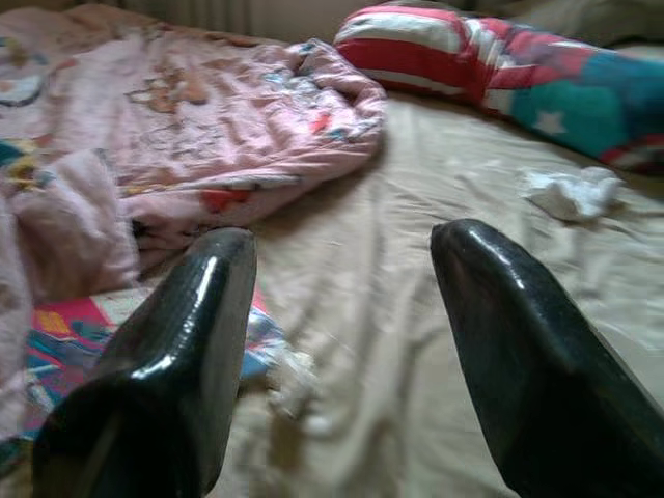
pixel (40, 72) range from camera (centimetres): 87
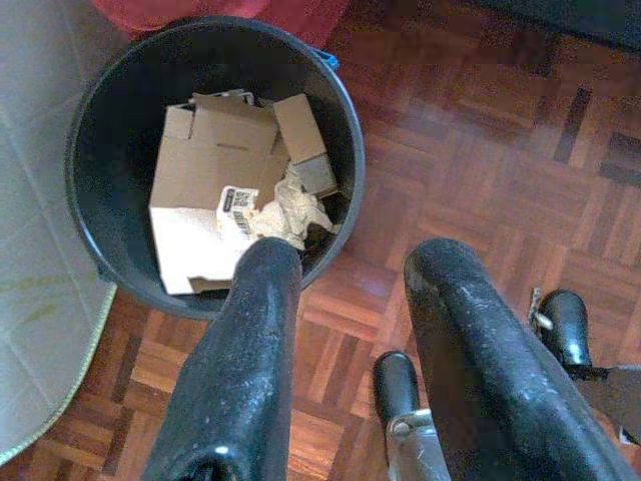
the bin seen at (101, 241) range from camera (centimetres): 42
